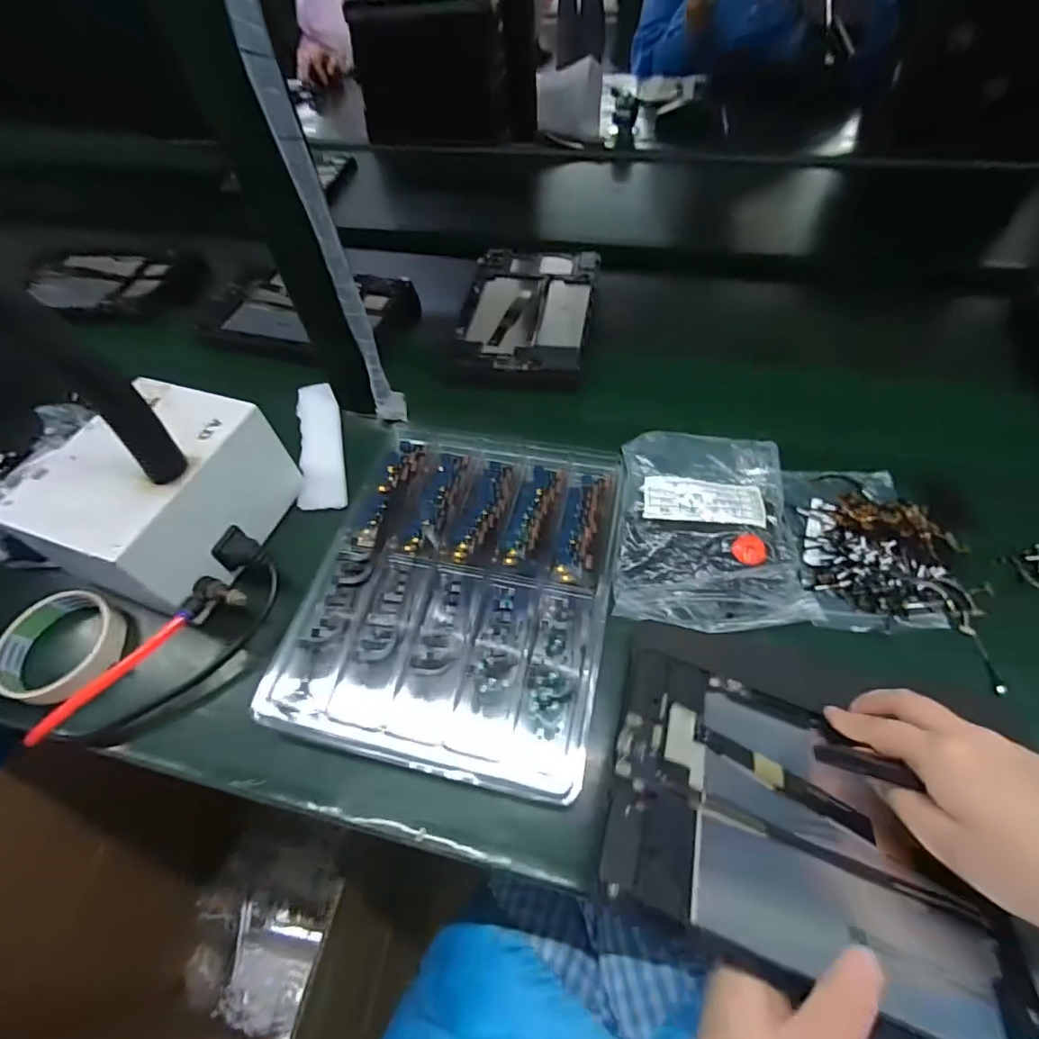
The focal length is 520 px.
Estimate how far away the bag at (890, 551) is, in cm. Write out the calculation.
Edge pixels: (792, 546), (958, 547)
Actual span ≈ 13.3 cm
Span in pixels = sqrt((958 - 792)^2 + (547 - 546)^2) = 166 px
Depth = focal length * actual span / span in pixels = 520 * 13.3 / 166 = 41.7 cm
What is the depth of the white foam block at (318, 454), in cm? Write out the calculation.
Edge pixels: (321, 383), (322, 510)
Actual span ≈ 12.5 cm
Span in pixels = sqrt((322 - 321)^2 + (510 - 383)^2) = 127 px
Depth = focal length * actual span / span in pixels = 520 * 12.5 / 127 = 51.2 cm
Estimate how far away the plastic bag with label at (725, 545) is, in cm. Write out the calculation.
Edge pixels: (713, 436), (713, 634)
Actual span ≈ 15.9 cm
Span in pixels = 634 - 436 = 198 px
Depth = focal length * actual span / span in pixels = 520 * 15.9 / 198 = 41.8 cm
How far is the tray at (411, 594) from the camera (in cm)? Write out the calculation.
Edge pixels: (488, 438), (406, 769)
Actual span ≈ 26.2 cm
Span in pixels = sqrt((488 - 406)^2 + (769 - 438)^2) = 341 px
Depth = focal length * actual span / span in pixels = 520 * 26.2 / 341 = 40.0 cm
